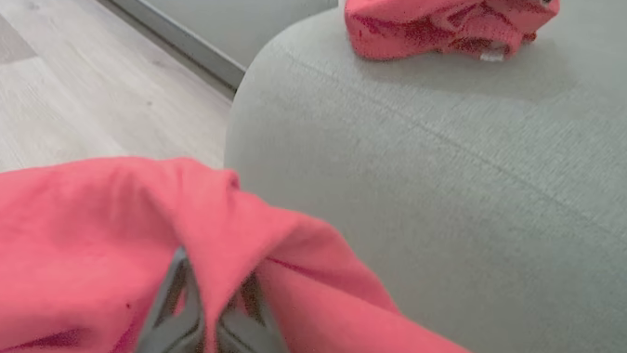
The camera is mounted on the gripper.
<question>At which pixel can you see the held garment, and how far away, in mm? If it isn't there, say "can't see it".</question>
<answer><49, 253>, 109 mm</answer>
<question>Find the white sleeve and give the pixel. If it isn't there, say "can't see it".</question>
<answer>can't see it</answer>
